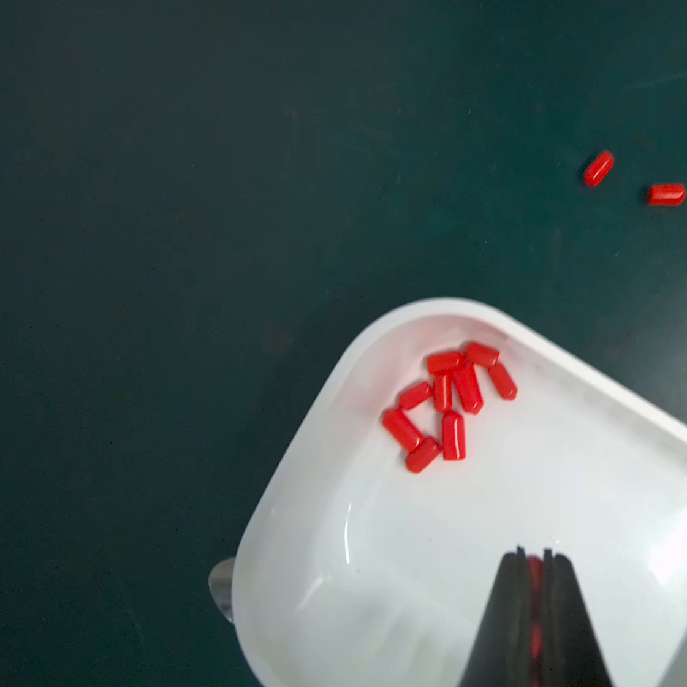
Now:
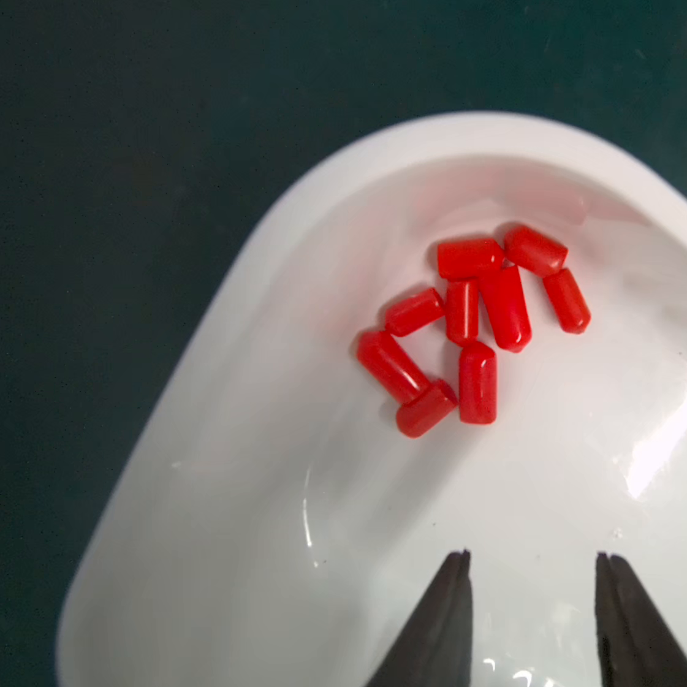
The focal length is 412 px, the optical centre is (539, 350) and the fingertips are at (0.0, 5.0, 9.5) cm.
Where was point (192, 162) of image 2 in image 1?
[298, 326]
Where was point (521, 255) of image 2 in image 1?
[474, 358]
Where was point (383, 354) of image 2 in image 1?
[398, 421]
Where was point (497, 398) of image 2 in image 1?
[465, 444]
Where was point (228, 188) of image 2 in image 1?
[316, 337]
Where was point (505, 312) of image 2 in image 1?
[467, 391]
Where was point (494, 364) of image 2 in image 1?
[463, 422]
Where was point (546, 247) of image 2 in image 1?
[488, 352]
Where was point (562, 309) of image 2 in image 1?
[500, 386]
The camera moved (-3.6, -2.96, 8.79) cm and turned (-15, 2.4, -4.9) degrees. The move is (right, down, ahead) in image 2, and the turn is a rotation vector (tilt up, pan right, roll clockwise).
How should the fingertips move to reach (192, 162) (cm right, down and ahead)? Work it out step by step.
Same point in image 1: (298, 326)
Lens distortion: small
With the camera's turn undone = (298, 326) rotated by (15, -2.4, 4.9) degrees = (267, 188)
Shift in x = 267 − 192 = 75 px
Pixels from centre = 267 − 539 = -272 px
Depth = (focal length × move right − pixels from centre × move ahead) / shift = (412 × (-3.6) − (-272) × 8.79) / 75 = (-1483.2 − (-2390.88)) / 75 = 907.68 / 75 = 12.1 cm
Right of the camera ≈ -10.2 cm
Down from the camera ≈ -5.2 cm
Offset = (right, down, depth) − fingertips = (-10.2, -5.2, 12.1) − (0.0, 5.0, 9.5) = (-10.2, -10.2, 2.6) cm
Is that point where the fingertips would close? no
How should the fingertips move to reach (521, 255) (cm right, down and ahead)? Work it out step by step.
Same point in image 1: (474, 358)
Lens distortion: small
With the camera's turn undone = (474, 358) rotated by (15, -2.4, 4.9) degrees = (458, 241)
Shift in x = 458 − 521 = -63 px
Pixels from centre = 458 − 539 = -81 px
Depth = (focal length × move right − pixels from centre × move ahead) / shift = (412 × (-3.6) − (-81) × 8.79) / (-63) = (-1483.2 − (-711.99)) / (-63) = -771.21 / (-63) = 12.2 cm
Right of the camera ≈ -0.5 cm
Down from the camera ≈ -2.6 cm
Offset = (right, down, depth) − fingertips = (-0.5, -2.6, 12.2) − (0.0, 5.0, 9.5) = (-0.5, -7.6, 2.7) cm
Is that point where the fingertips would close? no
